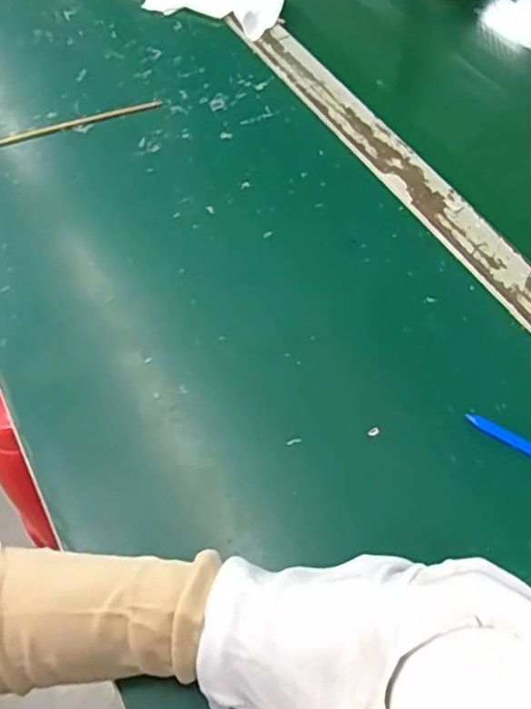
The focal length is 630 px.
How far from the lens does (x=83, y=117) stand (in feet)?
1.771

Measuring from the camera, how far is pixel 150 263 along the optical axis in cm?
44.5

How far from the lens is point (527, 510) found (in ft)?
1.099

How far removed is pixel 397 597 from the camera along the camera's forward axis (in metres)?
0.250

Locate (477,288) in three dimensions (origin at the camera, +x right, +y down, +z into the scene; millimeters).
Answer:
(144, -44, 417)

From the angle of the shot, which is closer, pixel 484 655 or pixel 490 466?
pixel 484 655

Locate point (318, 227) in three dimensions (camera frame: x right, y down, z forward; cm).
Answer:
(3.9, -9.3, 45.6)

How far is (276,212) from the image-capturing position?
467mm

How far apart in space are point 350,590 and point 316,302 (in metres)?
0.207

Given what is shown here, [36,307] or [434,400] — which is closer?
[434,400]

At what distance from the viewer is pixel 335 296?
1.386 ft

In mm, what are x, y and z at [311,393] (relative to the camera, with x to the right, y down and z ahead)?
(28, 23, 382)

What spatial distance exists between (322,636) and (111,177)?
374 millimetres

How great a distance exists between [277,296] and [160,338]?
8.1 centimetres

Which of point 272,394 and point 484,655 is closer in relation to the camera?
point 484,655

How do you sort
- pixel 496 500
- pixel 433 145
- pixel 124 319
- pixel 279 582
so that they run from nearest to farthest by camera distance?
pixel 279 582
pixel 496 500
pixel 124 319
pixel 433 145

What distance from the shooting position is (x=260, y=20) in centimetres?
60.3

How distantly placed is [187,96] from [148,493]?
1.176 feet

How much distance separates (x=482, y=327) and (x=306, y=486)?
0.156 metres

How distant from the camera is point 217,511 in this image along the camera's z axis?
0.341 m

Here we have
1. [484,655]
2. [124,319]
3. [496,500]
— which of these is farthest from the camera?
[124,319]

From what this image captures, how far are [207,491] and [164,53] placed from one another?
0.429 m

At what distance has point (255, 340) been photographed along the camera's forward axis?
1.323 feet
